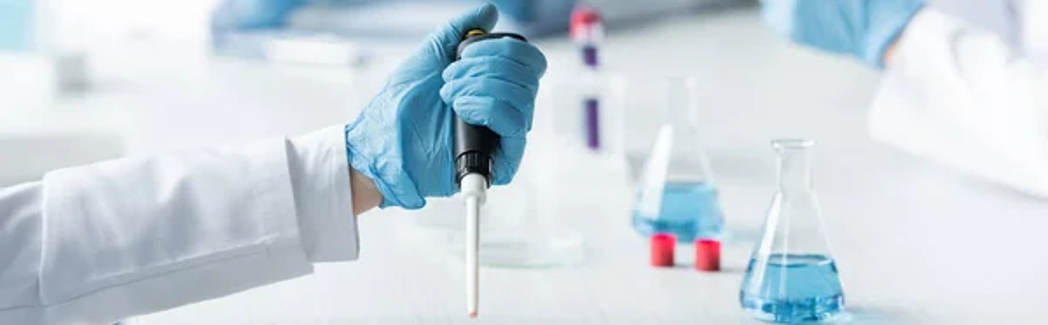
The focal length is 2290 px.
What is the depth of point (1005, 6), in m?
2.994
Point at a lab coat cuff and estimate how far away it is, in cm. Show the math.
Location: (324, 196)
Opposite edges: (317, 131), (332, 261)
Apparent size = √((332 − 317)² + (261 − 131)²) = 131 px
True size ≈ 11.7 cm
Distance from the camera = focal length × true size ÷ apparent size = 2290 × 11.7 ÷ 131 = 204.5 cm
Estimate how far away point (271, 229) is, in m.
2.029
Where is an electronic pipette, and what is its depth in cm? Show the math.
Location: (475, 173)
Opposite edges: (472, 317), (479, 30)
Apparent size = √((479 − 472)² + (317 − 30)²) = 287 px
True size ≈ 24.6 cm
Distance from the camera = focal length × true size ÷ apparent size = 2290 × 24.6 ÷ 287 = 196.3 cm
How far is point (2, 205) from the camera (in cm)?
200.1
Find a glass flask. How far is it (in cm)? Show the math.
Location: (678, 175)
Opposite edges: (678, 79), (678, 240)
Apparent size = 240 − 79 = 161 px
True size ≈ 16.6 cm
Distance from the camera = focal length × true size ÷ apparent size = 2290 × 16.6 ÷ 161 = 236.1 cm
